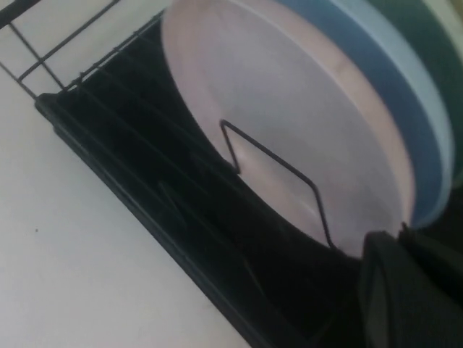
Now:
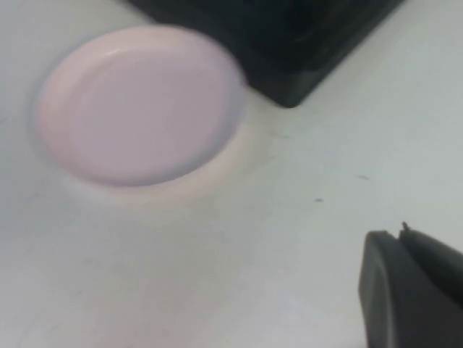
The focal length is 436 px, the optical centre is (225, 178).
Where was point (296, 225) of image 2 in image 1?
out of view
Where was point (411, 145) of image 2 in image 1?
out of view
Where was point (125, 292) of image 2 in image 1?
out of view
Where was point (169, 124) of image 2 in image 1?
out of view
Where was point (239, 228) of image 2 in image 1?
out of view
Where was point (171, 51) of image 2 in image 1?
[205, 316]
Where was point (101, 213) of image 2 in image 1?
out of view
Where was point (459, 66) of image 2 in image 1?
out of view
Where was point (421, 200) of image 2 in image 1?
out of view
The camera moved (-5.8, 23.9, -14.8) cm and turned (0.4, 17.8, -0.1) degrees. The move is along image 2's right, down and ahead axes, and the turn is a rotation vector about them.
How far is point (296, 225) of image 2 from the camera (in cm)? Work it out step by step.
In image 1: out of view, so can't triangulate
Depth by eye ≈ 36.1 cm
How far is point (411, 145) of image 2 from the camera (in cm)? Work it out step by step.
In image 1: out of view, so can't triangulate
Depth by eye ≈ 40.8 cm
